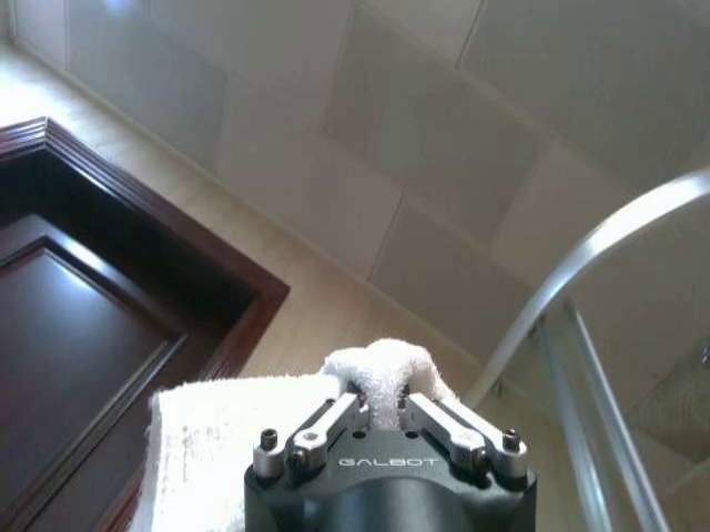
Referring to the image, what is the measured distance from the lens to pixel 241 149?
123.8 cm

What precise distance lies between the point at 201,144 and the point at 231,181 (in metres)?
0.14

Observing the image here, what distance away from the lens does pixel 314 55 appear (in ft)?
3.54

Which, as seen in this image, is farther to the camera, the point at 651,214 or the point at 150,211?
the point at 150,211

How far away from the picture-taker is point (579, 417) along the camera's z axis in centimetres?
54.9

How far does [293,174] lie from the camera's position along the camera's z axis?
48.09 inches

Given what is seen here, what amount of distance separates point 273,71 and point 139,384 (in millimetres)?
767

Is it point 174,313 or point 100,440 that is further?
point 174,313

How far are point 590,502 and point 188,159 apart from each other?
1.35 m

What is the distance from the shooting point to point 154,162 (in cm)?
123.8

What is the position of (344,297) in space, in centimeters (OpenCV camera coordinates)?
(-4.0, 6.2, 120.4)

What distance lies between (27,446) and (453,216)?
3.648 feet

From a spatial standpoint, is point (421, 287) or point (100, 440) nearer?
point (100, 440)

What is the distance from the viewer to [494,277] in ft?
3.81

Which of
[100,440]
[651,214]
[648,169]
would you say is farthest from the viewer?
[648,169]

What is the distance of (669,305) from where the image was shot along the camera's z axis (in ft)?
3.33

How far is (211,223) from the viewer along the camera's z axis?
1.17 m

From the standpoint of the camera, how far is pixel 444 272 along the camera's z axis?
1.21 metres

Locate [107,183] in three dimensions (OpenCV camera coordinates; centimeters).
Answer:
(-73.5, -19.8, 106.2)

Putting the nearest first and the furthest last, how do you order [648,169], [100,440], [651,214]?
[651,214]
[100,440]
[648,169]

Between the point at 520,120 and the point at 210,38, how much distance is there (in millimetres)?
960

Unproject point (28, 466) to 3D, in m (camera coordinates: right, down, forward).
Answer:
(-0.625, 0.277, 0.688)

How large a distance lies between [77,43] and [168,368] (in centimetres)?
100.7
